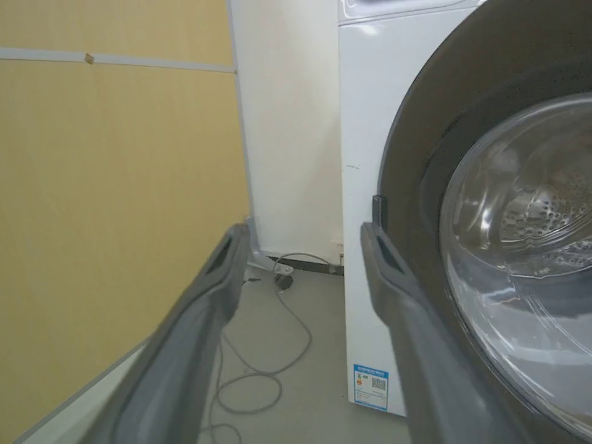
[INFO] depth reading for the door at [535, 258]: 435 millimeters
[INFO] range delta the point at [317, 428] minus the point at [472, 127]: 273 millimeters
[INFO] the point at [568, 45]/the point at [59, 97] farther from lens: the point at [59, 97]
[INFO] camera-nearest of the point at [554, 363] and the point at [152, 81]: the point at [554, 363]
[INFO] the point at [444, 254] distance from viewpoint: 452 millimeters
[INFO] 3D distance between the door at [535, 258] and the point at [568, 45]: 296 millimeters
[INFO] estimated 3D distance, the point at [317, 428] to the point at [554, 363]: 460 millimeters
